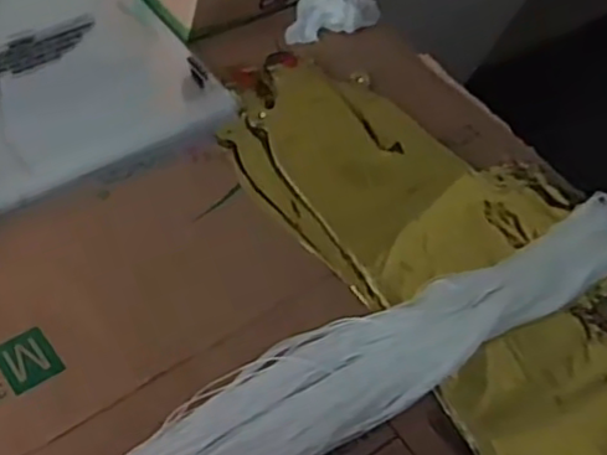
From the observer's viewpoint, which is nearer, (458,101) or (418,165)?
(418,165)

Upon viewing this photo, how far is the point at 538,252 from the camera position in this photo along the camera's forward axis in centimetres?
57.4

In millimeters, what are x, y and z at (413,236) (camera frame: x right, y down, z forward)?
(68, 7, 557)

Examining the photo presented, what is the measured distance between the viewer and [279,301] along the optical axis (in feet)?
1.644

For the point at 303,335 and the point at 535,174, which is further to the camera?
the point at 535,174

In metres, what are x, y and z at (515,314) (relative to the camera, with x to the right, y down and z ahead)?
(0.128, 0.058, 0.543)

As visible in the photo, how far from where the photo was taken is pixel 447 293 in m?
0.530

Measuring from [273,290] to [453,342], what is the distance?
0.371ft

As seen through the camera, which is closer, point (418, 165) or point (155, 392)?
point (155, 392)

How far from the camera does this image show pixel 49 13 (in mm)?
634

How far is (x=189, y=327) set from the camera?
18.47 inches

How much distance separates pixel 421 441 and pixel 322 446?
2.77 inches

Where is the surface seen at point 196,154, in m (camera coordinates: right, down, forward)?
(-0.077, -0.052, 0.544)

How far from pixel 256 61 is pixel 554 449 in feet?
1.119

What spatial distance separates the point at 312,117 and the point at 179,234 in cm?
14.2

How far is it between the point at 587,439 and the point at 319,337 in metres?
0.172

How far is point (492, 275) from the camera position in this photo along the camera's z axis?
55.4 cm

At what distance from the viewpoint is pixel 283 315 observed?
0.496 metres

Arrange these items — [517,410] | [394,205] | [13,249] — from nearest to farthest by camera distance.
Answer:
1. [13,249]
2. [517,410]
3. [394,205]

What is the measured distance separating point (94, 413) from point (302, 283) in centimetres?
16.5

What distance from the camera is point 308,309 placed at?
504 millimetres

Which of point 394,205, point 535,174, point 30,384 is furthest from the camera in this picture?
point 535,174

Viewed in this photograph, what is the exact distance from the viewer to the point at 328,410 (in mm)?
454
